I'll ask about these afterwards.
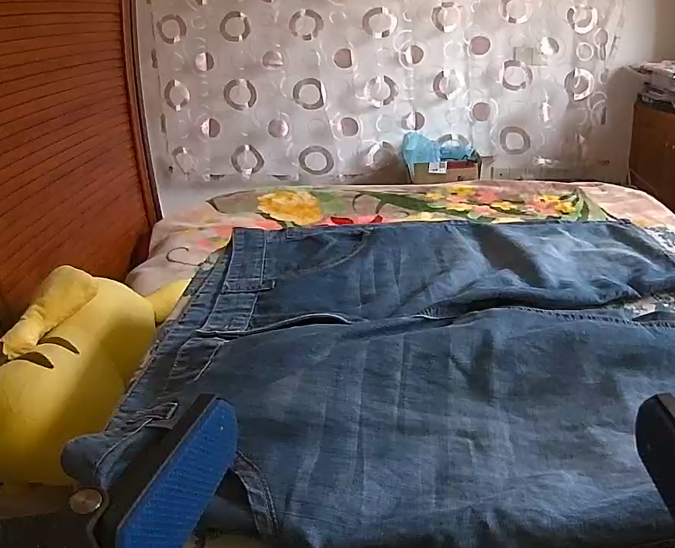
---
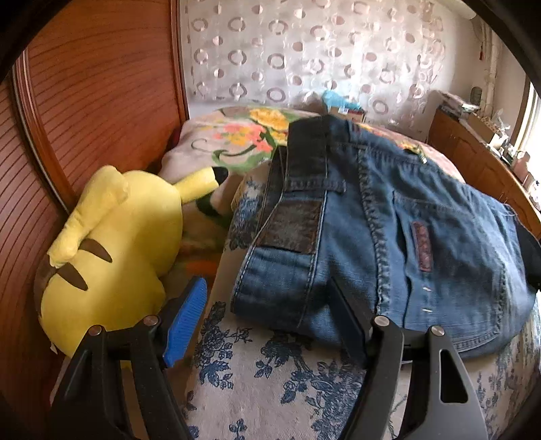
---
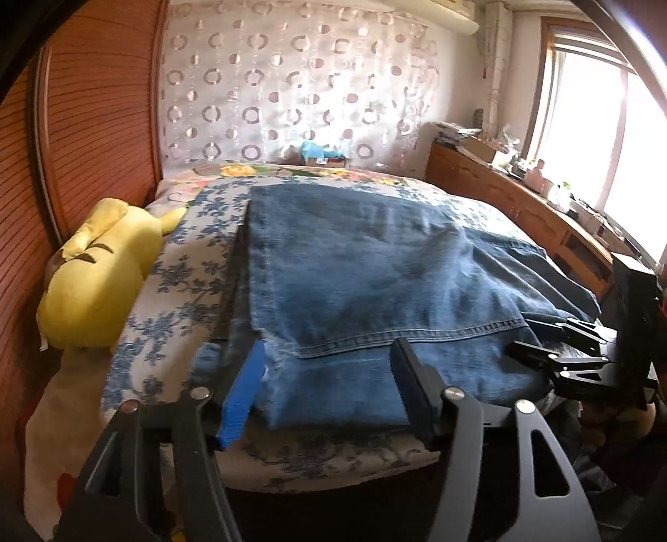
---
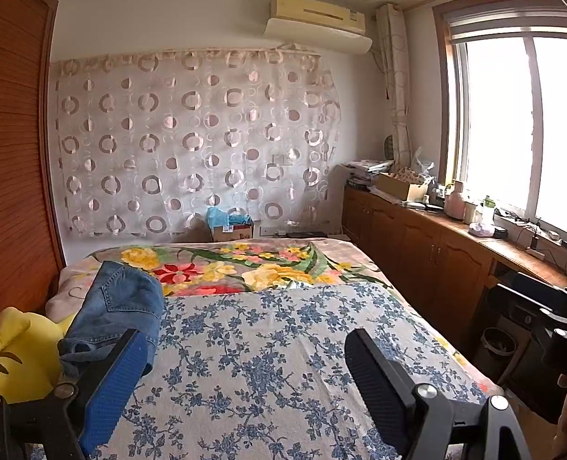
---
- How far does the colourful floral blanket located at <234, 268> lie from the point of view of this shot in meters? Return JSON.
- {"estimate_m": 1.24}
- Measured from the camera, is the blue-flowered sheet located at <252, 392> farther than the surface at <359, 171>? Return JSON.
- {"estimate": false}
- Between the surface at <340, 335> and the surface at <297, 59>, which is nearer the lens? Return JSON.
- {"estimate": "surface at <340, 335>"}
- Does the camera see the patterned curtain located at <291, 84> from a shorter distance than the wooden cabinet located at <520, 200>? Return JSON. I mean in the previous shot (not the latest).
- {"estimate": false}
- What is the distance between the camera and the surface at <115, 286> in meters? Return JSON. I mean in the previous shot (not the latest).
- {"estimate_m": 0.32}
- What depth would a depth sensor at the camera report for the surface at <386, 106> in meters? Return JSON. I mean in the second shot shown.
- {"estimate_m": 1.36}
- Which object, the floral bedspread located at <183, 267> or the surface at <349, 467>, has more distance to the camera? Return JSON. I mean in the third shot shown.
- {"estimate": "floral bedspread located at <183, 267>"}
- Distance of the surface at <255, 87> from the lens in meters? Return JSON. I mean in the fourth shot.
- {"estimate_m": 1.91}
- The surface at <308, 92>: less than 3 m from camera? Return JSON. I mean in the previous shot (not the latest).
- {"estimate": true}
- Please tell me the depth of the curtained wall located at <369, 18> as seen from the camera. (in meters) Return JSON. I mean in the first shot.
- {"estimate_m": 1.84}
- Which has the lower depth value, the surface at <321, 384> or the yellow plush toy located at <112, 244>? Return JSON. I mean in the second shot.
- {"estimate": "surface at <321, 384>"}
